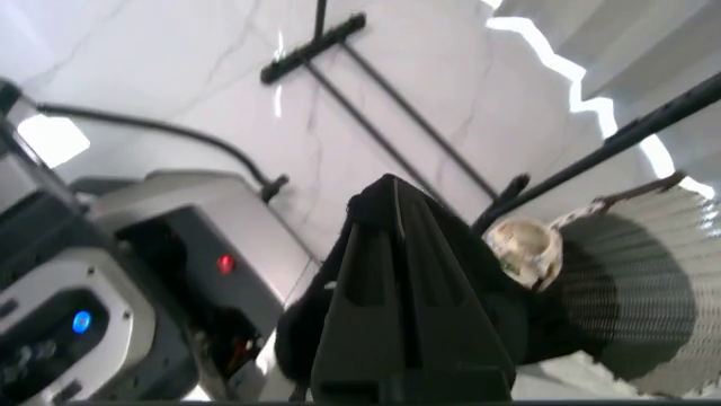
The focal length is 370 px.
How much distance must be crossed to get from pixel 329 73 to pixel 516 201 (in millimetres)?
646

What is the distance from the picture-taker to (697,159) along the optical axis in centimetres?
118.5

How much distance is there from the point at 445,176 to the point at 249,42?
2.289 feet

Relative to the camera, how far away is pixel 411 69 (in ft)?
3.831

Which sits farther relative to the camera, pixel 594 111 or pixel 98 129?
pixel 594 111

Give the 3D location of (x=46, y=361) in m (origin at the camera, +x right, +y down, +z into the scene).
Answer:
(-0.305, 0.156, 0.352)

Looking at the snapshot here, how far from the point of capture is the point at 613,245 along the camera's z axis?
809mm

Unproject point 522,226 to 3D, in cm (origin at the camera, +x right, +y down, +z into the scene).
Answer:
(22.8, 3.1, 50.0)

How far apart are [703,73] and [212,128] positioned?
4.486 ft

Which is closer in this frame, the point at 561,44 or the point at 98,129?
the point at 98,129

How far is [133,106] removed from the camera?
36.16 inches

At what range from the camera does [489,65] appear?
1.235 m

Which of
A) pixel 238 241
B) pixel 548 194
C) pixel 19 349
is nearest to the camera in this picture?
pixel 19 349

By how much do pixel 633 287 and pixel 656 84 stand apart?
703mm

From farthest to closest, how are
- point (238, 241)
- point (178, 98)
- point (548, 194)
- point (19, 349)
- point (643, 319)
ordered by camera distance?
point (548, 194)
point (178, 98)
point (643, 319)
point (238, 241)
point (19, 349)

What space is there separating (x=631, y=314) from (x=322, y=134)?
880 millimetres

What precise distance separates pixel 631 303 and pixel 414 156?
0.646 meters

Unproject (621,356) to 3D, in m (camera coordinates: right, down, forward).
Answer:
(0.563, 0.327, 0.761)

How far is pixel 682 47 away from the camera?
3.320ft

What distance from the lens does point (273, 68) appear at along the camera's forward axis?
1014mm

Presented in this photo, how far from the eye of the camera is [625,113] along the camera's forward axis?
48.57 inches

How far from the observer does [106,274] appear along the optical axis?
1.209 feet
